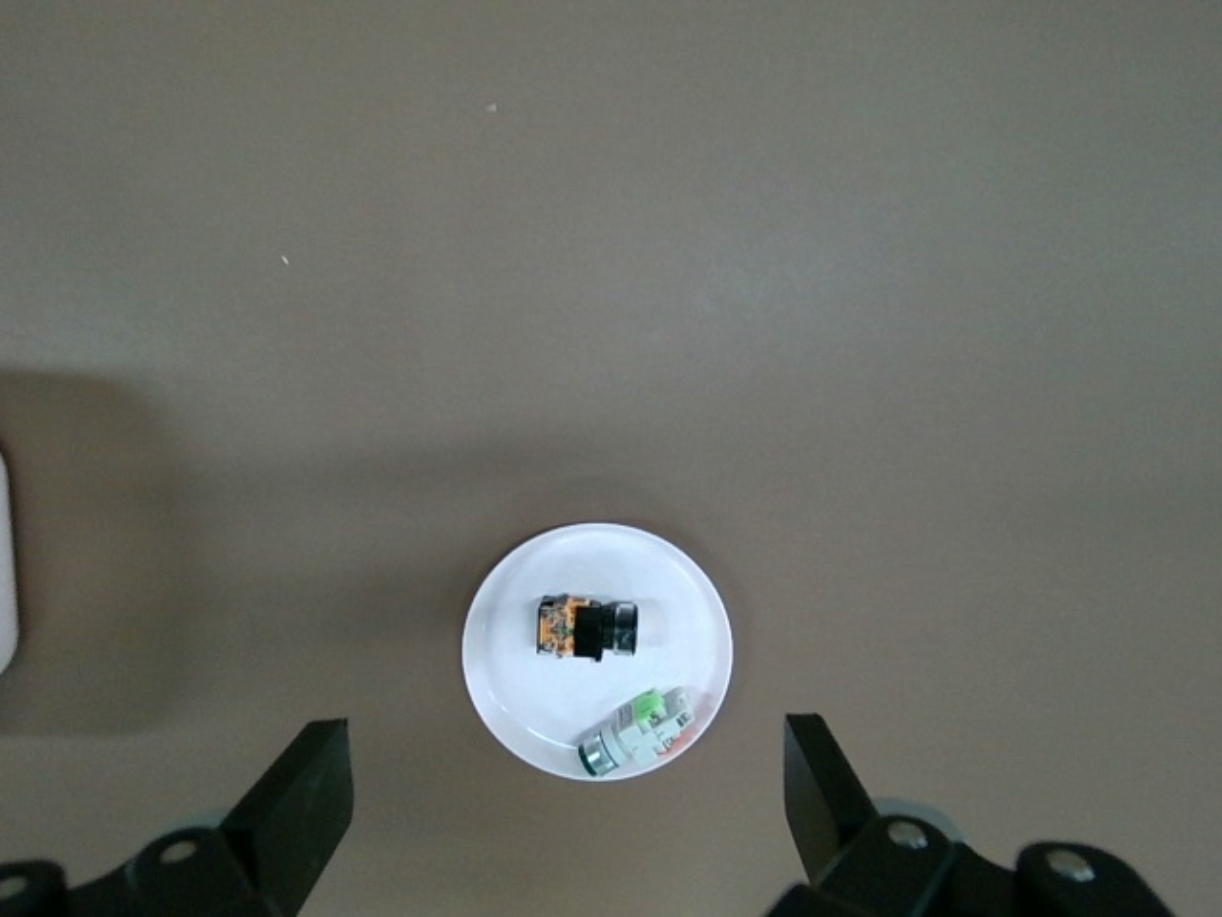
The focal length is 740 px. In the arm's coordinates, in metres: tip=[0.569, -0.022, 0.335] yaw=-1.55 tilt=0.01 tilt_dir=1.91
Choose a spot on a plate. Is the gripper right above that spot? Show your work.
Plate: pixel (541, 702)
Going straight down, the gripper lands at: (601, 489)
Error right in the picture ≈ -0.044 m
Error up in the picture ≈ -0.152 m
Picture right, in the arm's axes = (cos(yaw), sin(yaw)) = (cos(-1.55), sin(-1.55)) = (0.021, -1.000)
Picture up, in the arm's axes = (-sin(yaw), cos(yaw)) = (1.000, 0.021)
Move = error right * picture right + error up * picture up = -0.044 * (0.021, -1.000) + (-0.152) * (1.000, 0.021) = (-0.153, 0.041) m
New position = tip + move = (0.569, -0.022) + (-0.153, 0.041) = (0.416, 0.019) m
Length of the move = sqrt((-0.153)^2 + 0.041^2) = 0.158 m
Lined up (within 0.02 m)? 0.158 >= 0.02, so no
